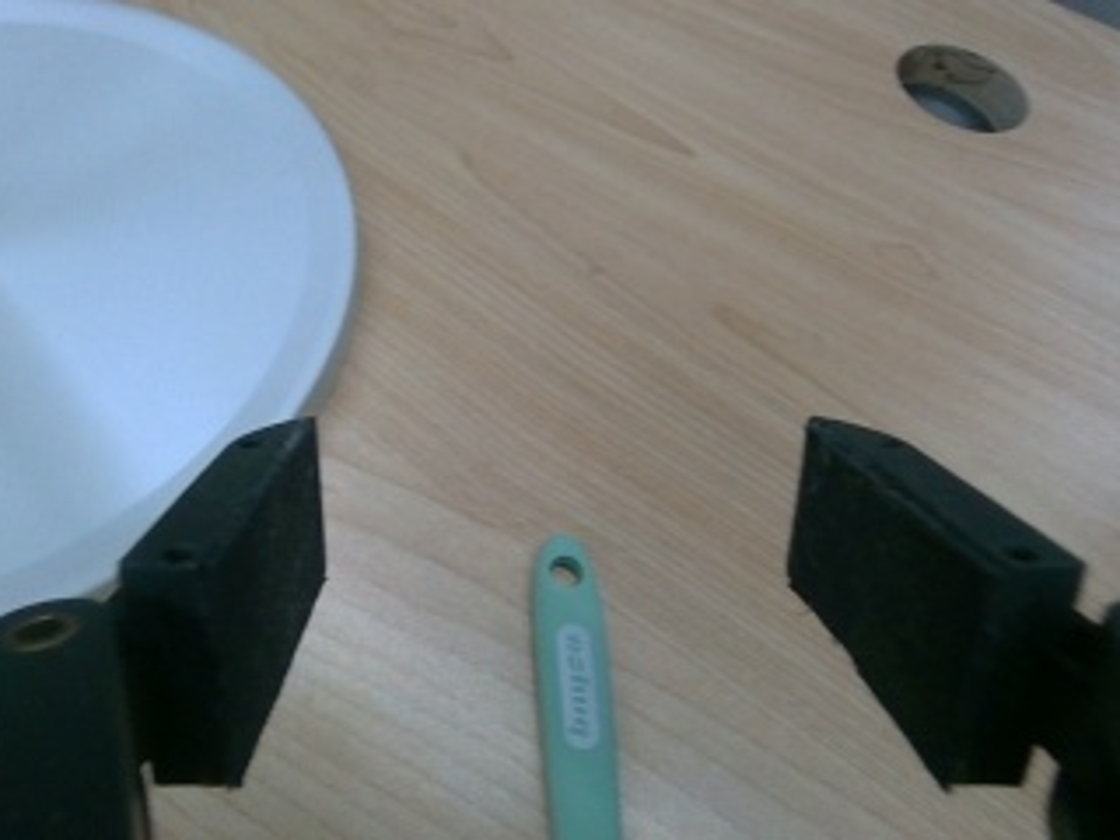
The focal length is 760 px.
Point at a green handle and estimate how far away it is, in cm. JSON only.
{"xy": [579, 691], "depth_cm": 15.5}
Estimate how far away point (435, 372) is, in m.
0.196
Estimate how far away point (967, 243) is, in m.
0.239
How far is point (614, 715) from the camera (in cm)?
15.6
